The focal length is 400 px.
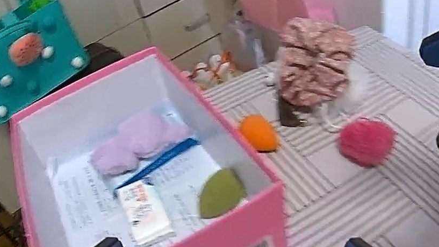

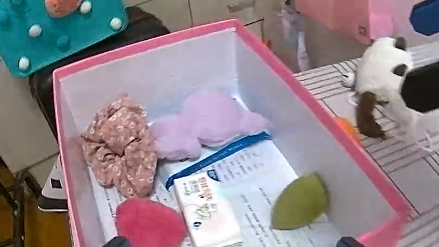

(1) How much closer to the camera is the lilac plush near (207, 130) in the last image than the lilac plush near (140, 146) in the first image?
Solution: 6.7 cm
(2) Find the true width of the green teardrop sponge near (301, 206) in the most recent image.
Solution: 5.6 cm
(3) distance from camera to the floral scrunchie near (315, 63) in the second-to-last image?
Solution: 46.6 cm
